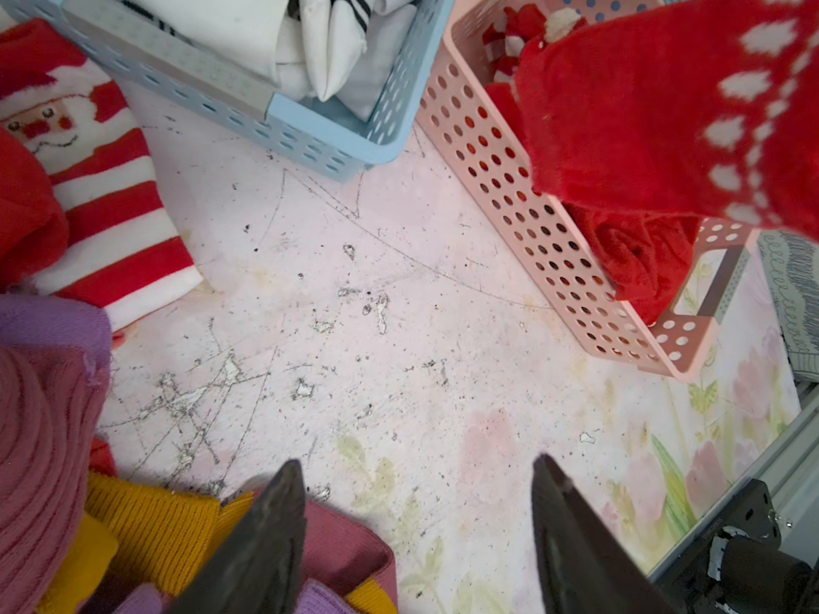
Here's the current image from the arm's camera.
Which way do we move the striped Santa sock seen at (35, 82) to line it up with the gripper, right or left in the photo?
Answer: right
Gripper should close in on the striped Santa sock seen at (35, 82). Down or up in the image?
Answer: up
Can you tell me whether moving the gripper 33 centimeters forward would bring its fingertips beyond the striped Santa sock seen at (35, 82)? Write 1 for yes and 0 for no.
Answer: 1
